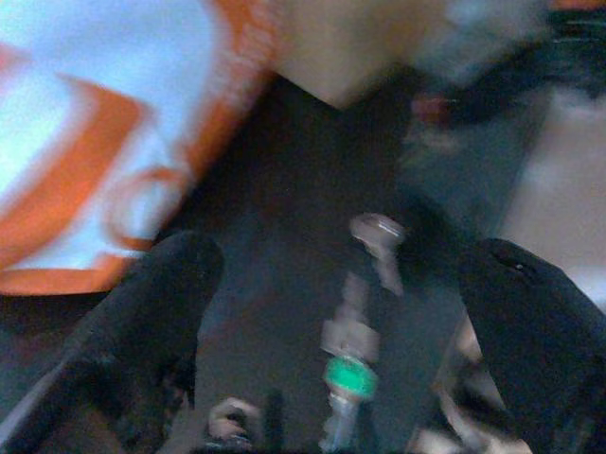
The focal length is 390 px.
the green tag seen at (350, 375) depth	0.217 m.
range the plain silver key seen at (378, 232) to the green tag seen at (350, 375)	0.098 m.
closest between the spot at pixel (307, 153) and the spot at pixel (330, 323)	The spot at pixel (330, 323).
the plain silver key seen at (378, 232)-the spot at pixel (326, 340) closer to camera	The spot at pixel (326, 340).
